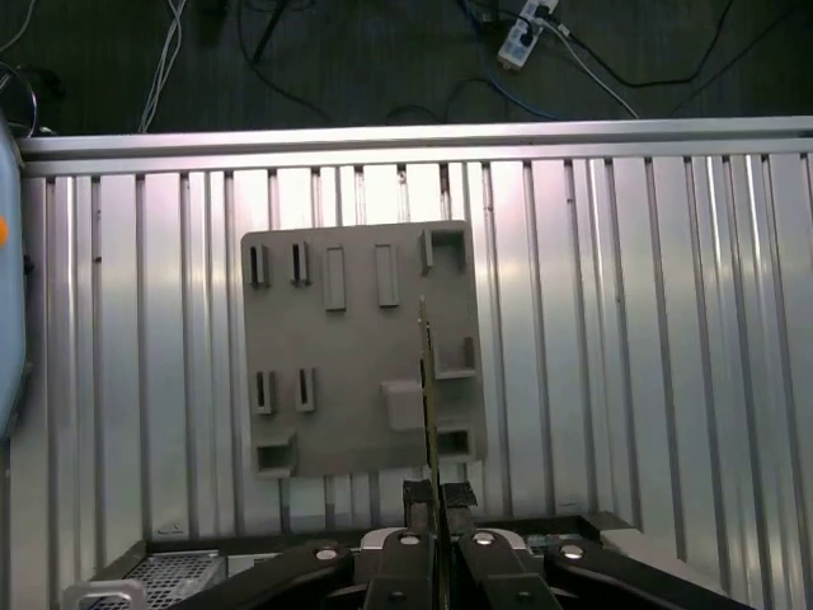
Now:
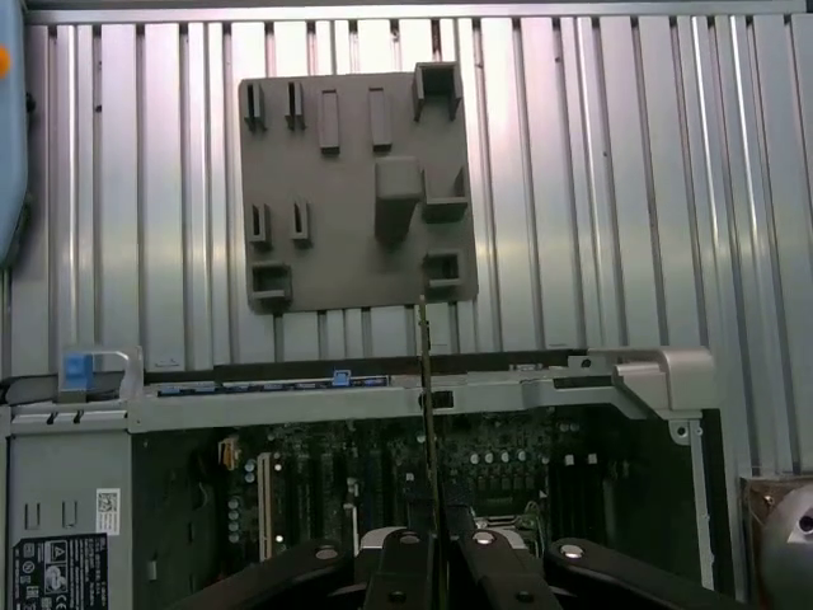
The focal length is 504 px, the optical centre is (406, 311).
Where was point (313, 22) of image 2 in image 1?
[317, 168]
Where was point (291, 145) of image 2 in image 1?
[295, 304]
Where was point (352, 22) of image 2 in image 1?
[358, 166]
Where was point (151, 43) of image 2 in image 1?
[151, 194]
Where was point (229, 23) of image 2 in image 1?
[231, 171]
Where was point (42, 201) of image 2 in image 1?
[41, 362]
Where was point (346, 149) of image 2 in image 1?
[352, 308]
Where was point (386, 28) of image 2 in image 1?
[393, 171]
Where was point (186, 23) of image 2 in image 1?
[186, 172]
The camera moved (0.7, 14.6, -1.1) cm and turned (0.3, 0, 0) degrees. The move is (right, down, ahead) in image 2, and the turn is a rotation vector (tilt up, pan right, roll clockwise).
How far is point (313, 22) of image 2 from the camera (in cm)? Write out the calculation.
Match in image 1: (317, 168)
Lens distortion: small
Corrected for the turn = (317, 168) rotated by (-0.3, 0, 0) degrees = (317, 171)
Shift in y = 171 - 22 = 149 px
Pixels from centre = 171 - 311 = -140 px
Depth = (focal length · move down - pixels from centre · move ahead) / shift = (504 · 14.6 - (-140) · (-1.1)) / 149 = (7358.4 - 154) / 149 = 7204.4 / 149 = 48.4 cm
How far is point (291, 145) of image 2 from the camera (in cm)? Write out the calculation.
Match in image 1: (295, 304)
Lens distortion: small
Corrected for the turn = (295, 304) rotated by (-0.3, 0, 0) degrees = (295, 307)
Shift in y = 307 - 145 = 162 px
Pixels from centre = 307 - 311 = -4 px
Depth = (focal length · move down - pixels from centre · move ahead) / shift = (504 · 14.6 - (-4) · (-1.1)) / 162 = (7358.4 - 4.4) / 162 = 7354 / 162 = 45.4 cm
